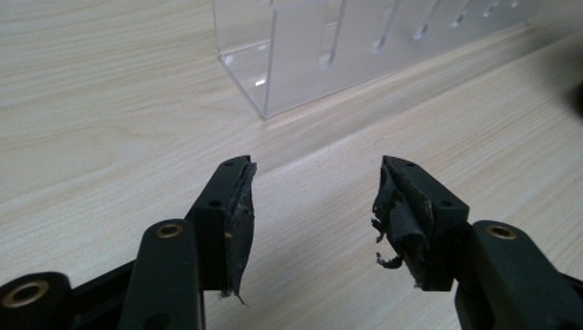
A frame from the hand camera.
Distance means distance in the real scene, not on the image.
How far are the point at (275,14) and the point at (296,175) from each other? Around 3.2 inches, point to point.
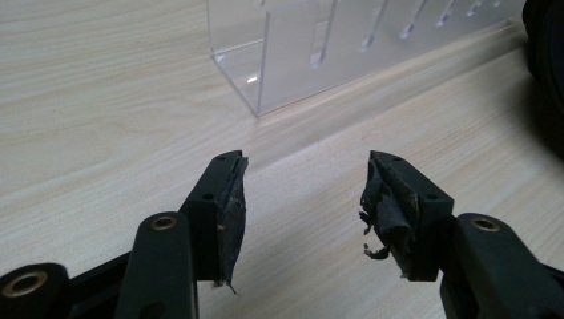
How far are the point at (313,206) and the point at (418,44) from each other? Around 6.3 inches, point to point.
